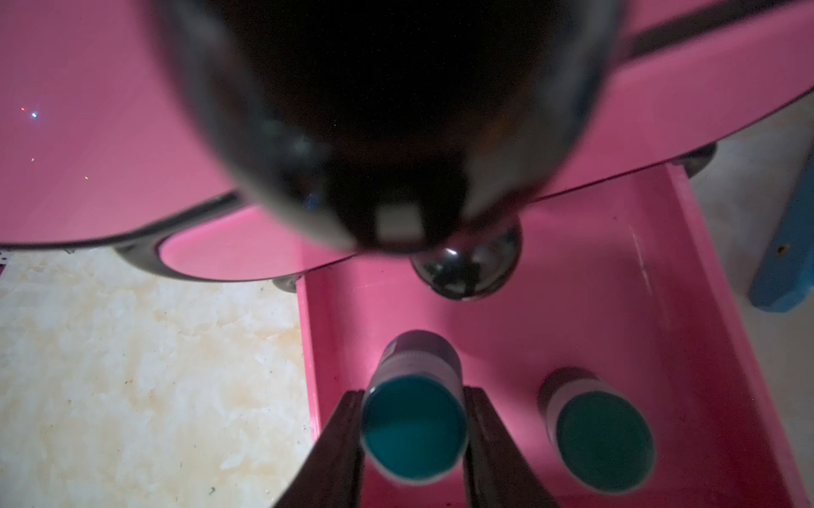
The up/down offset of the pulled-out bottom drawer at (617,316) from the tool axis, in the gripper frame, is 0.001 m up.
The approach-axis offset between the TCP and the pulled-out bottom drawer at (617,316) is 0.046 m.
The TCP must translate sideways to align with the pulled-out bottom drawer at (617,316), by 0.098 m right.
Looking through the camera, the teal can at (414,428) is about 0.078 m away.
